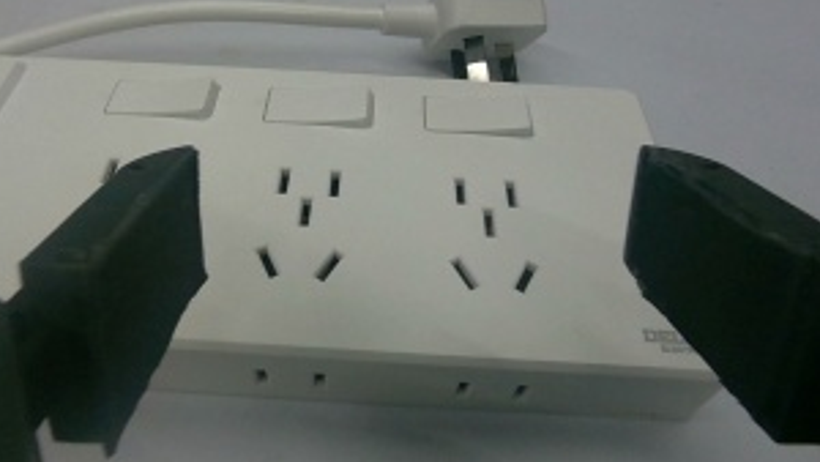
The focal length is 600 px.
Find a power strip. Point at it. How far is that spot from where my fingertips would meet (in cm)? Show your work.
Where the fingertips would meet: pixel (406, 179), depth ~ 11.2 cm
Power strip: pixel (414, 200), depth ~ 14.9 cm
Ahead = object depth - fingertip depth = 14.9 - 11.2 = 3.7 cm
Right of the fingertips ~ 0.5 cm
Down from the fingertips ~ 0.8 cm
Total distance = sqrt(ahead**2 + right**2 + down**2) = sqrt(3.7**2 + 0.5**2 + 0.8**2) = 3.8 cm
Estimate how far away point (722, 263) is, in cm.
7.6
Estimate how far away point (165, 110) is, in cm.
16.4
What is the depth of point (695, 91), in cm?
21.7
